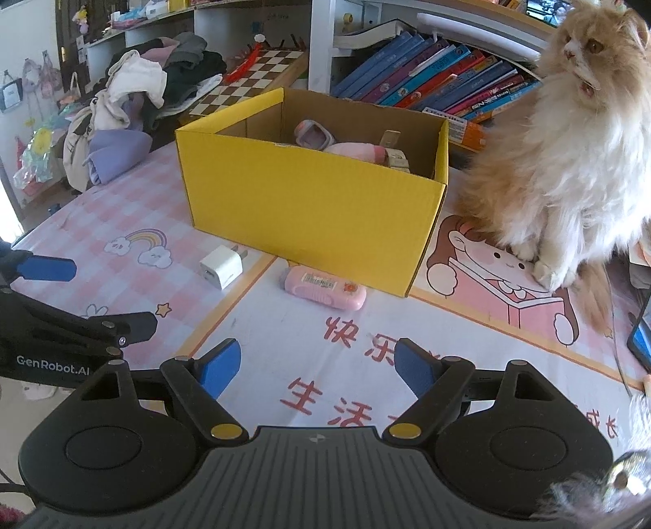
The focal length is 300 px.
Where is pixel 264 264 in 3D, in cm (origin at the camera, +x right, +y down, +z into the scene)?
(-4.9, -0.6, 28.9)

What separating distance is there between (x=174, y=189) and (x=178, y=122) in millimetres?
236

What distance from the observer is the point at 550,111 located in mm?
202

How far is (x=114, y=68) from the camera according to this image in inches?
18.02

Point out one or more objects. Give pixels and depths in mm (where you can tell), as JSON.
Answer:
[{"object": "white charger plug", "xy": [221, 267], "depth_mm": 251}, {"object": "fluffy orange-and-white cat", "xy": [570, 154]}, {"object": "flat pink case", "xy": [323, 288], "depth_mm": 248}, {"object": "yellow cardboard box", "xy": [313, 212], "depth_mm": 241}]

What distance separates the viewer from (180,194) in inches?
14.71

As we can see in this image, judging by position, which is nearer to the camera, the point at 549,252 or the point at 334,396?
the point at 334,396

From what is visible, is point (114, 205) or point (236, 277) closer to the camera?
point (236, 277)

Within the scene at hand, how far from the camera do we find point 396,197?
0.205m

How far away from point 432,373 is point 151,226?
0.340m

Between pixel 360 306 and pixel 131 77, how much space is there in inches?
22.56

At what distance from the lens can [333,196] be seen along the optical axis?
22.4 centimetres

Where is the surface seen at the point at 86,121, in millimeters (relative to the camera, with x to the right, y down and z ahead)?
(-518, -340, 477)

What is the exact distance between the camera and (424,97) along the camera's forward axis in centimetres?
50.8

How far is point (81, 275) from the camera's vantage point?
261 mm

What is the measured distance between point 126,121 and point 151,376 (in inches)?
22.32

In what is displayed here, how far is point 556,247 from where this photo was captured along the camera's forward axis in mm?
271

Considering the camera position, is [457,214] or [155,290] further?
[457,214]
